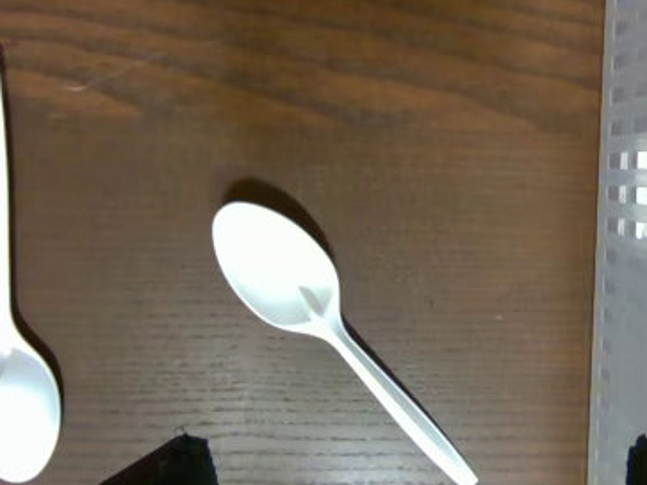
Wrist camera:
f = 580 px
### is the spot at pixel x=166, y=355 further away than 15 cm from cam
yes

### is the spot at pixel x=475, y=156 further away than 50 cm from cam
no

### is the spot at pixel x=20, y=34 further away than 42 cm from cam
no

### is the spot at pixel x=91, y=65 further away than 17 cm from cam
yes

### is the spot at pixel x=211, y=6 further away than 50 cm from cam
no

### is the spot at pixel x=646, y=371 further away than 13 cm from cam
yes

